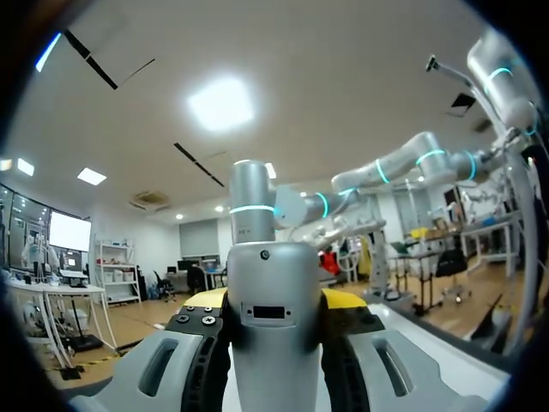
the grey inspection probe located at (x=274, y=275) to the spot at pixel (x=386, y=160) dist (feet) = 2
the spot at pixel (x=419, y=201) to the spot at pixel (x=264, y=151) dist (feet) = 14
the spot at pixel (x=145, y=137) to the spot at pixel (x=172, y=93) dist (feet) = 3
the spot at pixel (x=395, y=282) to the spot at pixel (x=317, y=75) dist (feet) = 11
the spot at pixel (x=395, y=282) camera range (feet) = 8
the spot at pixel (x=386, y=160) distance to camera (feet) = 2
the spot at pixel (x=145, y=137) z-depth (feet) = 6
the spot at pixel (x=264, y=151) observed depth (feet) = 9
